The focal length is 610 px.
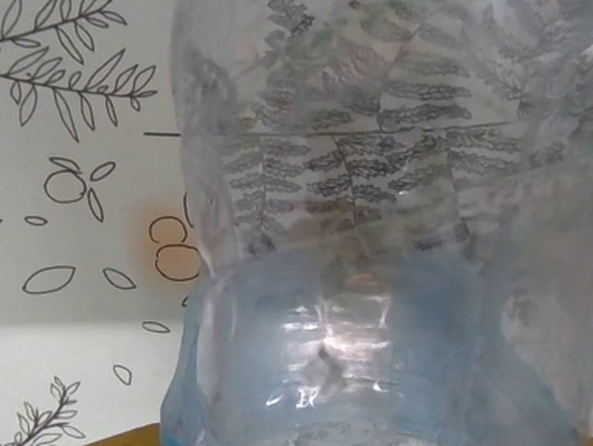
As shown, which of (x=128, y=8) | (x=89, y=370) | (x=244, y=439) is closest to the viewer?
(x=244, y=439)

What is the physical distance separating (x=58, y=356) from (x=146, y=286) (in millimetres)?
24

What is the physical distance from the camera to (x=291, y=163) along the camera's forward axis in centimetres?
10.4

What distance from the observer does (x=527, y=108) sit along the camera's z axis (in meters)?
0.101

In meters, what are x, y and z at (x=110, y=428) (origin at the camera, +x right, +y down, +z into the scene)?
(-0.038, 0.043, 0.128)

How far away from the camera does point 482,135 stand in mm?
102

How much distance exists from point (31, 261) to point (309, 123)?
5.7 cm

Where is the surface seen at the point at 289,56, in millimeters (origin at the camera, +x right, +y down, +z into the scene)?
(-1, -27, 101)

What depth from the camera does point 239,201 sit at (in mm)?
108

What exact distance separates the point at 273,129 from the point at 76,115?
3.4 cm

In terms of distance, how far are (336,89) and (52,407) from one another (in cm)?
8.6

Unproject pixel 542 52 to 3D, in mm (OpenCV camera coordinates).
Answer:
(42, -29, 101)

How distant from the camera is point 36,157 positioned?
10.8 centimetres

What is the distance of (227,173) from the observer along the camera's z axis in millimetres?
108

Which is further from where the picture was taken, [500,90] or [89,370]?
[89,370]

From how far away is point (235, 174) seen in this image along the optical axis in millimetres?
108

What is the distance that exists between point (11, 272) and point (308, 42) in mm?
69

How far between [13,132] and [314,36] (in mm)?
54

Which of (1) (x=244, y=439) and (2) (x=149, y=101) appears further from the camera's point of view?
(2) (x=149, y=101)

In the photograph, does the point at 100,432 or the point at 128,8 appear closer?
the point at 128,8

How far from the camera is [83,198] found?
0.110 meters

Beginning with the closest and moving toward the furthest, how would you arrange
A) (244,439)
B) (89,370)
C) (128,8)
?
(244,439), (128,8), (89,370)

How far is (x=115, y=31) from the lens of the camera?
101 mm
